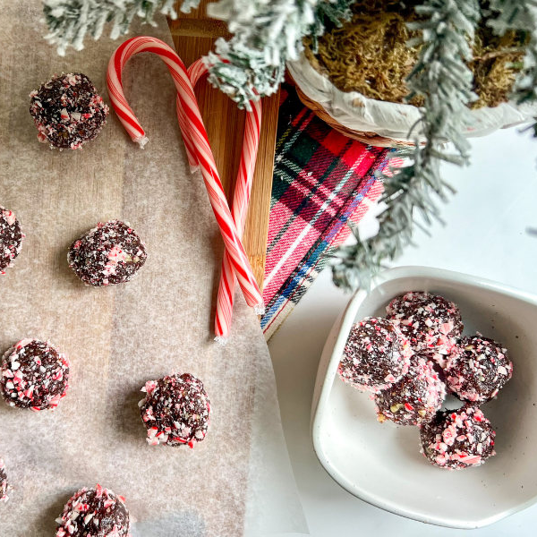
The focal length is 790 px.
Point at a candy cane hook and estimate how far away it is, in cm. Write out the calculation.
Position in the image: (195, 144)
Edge pixels: (128, 39), (262, 311)
Apparent size = √((262 - 128)² + (311 - 39)²) = 303 px
Physical size ≈ 13.9 cm
Distance = focal length × physical size / apparent size = 790 × 13.9 / 303 = 36.2 cm
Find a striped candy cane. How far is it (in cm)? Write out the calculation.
Position in the image: (236, 200)
Edge pixels: (201, 60), (225, 342)
Apparent size = √((225 - 201)² + (342 - 60)²) = 283 px
Physical size ≈ 13.2 cm
Distance = focal length × physical size / apparent size = 790 × 13.2 / 283 = 36.8 cm
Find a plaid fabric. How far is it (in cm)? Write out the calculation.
Position in the image: (311, 201)
Edge pixels: (268, 337), (329, 128)
Apparent size = √((329 - 268)² + (337 - 128)²) = 218 px
Physical size ≈ 10.8 cm
Distance = focal length × physical size / apparent size = 790 × 10.8 / 218 = 39.1 cm
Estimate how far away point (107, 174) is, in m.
0.372
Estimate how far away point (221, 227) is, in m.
0.363
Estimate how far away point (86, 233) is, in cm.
37.0
